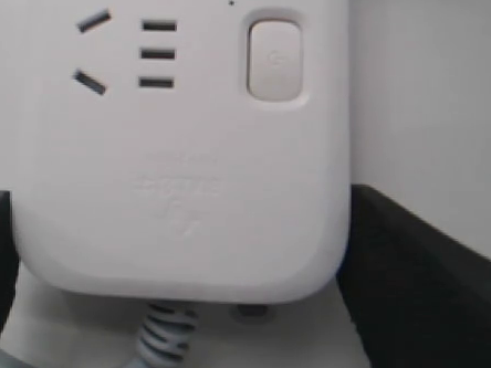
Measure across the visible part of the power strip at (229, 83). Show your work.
Actual size ~ 6.7 cm
Edge pixels: (25, 83), (346, 83)
Size in pixels = 346 - 25 = 321 px
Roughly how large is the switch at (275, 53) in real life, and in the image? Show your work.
Actual size ~ 1.7 cm
Edge pixels: (274, 101), (276, 21)
Size in pixels = sqrt((276 - 274)**2 + (101 - 21)**2) = 80 px
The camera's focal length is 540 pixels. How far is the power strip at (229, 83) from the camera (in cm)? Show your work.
Depth = focal length * actual size / size in pixels = 540 * 6.7 / 321 = 11.3 cm
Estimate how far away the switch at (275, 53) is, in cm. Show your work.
Depth = focal length * actual size / size in pixels = 540 * 1.7 / 80 = 11.5 cm
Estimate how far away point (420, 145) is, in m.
0.138
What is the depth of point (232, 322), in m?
0.132
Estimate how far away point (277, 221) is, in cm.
10.7
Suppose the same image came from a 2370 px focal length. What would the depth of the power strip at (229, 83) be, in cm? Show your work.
Depth = focal length * actual size / size in pixels = 2370 * 6.7 / 321 = 49.5 cm
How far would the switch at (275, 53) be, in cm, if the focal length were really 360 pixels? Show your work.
Depth = focal length * actual size / size in pixels = 360 * 1.7 / 80 = 7.7 cm
